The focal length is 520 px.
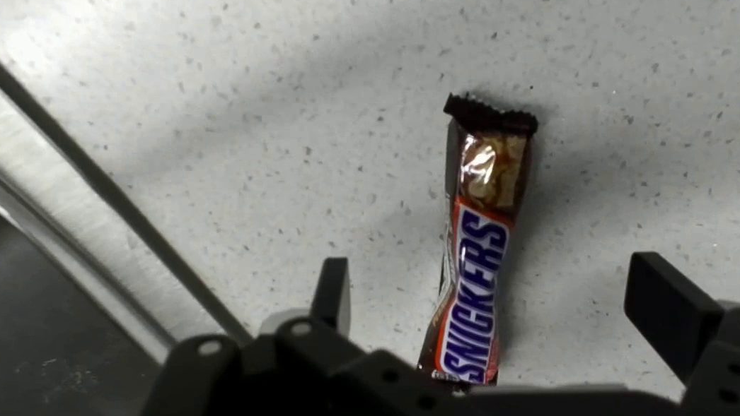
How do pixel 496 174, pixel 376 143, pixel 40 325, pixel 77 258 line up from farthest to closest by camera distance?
pixel 40 325 > pixel 77 258 > pixel 376 143 > pixel 496 174

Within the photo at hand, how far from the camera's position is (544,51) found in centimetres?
18.7

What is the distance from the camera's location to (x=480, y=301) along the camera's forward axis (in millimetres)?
195

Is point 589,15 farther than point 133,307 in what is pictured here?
No

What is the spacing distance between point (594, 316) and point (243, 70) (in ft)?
0.601

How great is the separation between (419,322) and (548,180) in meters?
0.085

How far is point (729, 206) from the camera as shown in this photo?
0.208 m

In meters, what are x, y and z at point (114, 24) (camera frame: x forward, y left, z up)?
(0.189, 0.091, 0.065)

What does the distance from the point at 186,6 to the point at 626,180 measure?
0.589 ft

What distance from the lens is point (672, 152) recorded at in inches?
7.87

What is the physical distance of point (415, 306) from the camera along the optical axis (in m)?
0.231

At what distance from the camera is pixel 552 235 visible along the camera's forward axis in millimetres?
215

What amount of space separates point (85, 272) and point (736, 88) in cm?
27.4

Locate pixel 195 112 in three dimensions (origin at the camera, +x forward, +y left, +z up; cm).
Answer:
(20.0, 6.6, 3.6)

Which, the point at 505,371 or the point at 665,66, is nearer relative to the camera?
the point at 665,66

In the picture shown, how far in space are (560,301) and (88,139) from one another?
20.7 cm

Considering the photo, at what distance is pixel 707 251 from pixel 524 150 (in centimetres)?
10.5

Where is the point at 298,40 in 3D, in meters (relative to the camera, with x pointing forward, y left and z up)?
(0.189, 0.026, 0.060)

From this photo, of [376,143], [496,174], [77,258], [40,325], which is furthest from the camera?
[40,325]

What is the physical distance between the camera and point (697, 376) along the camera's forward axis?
0.084 metres

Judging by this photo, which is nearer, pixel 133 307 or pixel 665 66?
pixel 665 66

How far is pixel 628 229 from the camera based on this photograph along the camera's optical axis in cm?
21.3

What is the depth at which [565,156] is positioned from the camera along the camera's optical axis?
20.2cm
